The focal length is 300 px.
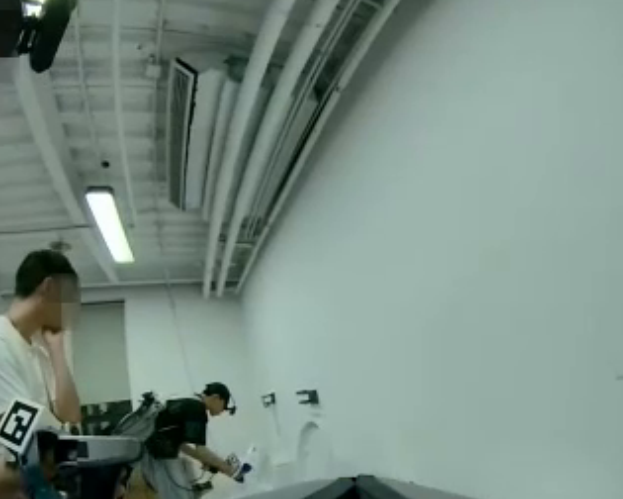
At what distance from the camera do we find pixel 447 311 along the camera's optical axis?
35.15 inches

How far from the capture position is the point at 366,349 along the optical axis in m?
1.31

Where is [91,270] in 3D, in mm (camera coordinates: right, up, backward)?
(-2770, -125, -3449)

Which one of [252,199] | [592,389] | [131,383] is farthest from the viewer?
[131,383]

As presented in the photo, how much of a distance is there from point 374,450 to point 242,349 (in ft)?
9.90

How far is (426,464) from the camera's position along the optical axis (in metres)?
0.87

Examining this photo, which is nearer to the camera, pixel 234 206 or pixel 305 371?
pixel 305 371

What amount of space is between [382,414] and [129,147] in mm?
2417

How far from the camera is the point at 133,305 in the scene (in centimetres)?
372.0

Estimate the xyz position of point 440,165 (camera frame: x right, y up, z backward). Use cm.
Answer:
(42.9, 30.4, -98.4)

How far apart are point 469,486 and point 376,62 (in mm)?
1827

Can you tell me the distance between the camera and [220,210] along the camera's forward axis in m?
2.41

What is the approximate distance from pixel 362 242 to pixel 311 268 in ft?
1.99

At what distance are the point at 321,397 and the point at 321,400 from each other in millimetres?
29

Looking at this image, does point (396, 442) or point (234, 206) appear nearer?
point (396, 442)

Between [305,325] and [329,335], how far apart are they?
1.202ft

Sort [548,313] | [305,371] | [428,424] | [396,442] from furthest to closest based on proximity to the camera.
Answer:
1. [305,371]
2. [396,442]
3. [428,424]
4. [548,313]

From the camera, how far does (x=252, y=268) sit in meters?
3.51

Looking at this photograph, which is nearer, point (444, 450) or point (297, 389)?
point (444, 450)

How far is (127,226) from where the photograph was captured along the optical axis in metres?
2.89

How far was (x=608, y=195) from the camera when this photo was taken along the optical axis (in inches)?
19.11

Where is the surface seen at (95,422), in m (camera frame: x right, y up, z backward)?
(-2.793, -1.944, -2.945)

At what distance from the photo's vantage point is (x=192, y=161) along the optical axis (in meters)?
2.04
